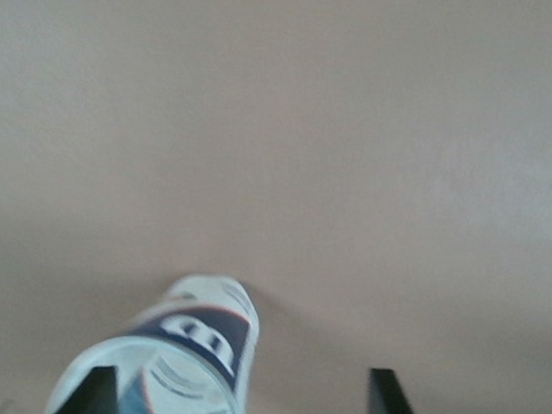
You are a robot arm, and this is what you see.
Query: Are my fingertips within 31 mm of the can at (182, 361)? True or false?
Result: False
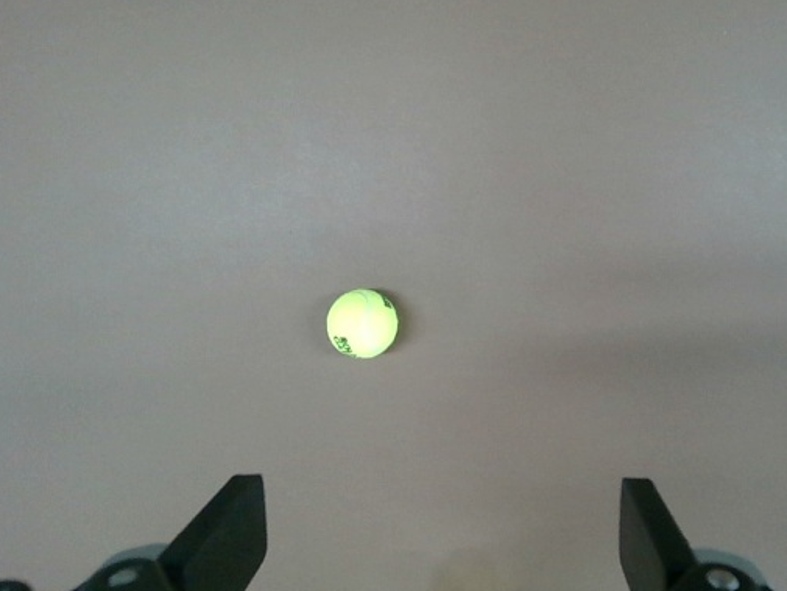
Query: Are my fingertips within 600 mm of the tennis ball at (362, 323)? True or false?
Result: True
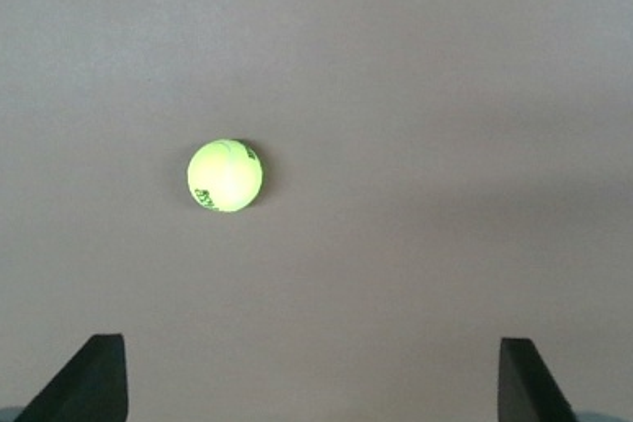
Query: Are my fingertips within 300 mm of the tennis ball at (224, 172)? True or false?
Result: False
